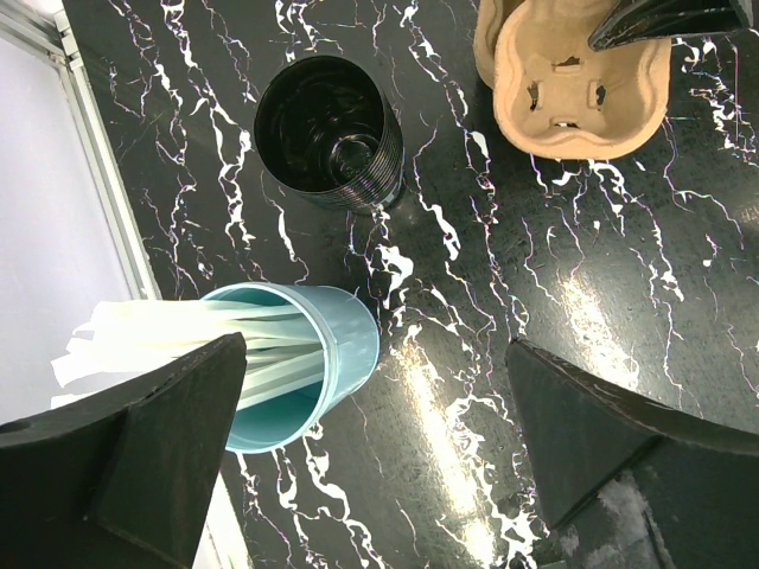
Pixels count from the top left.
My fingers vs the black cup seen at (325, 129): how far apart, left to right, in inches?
1.7 in left
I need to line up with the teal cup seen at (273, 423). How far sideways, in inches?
2.9 in left
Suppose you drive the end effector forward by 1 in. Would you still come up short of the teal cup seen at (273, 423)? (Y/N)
Y
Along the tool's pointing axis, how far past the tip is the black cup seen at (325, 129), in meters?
0.248 m
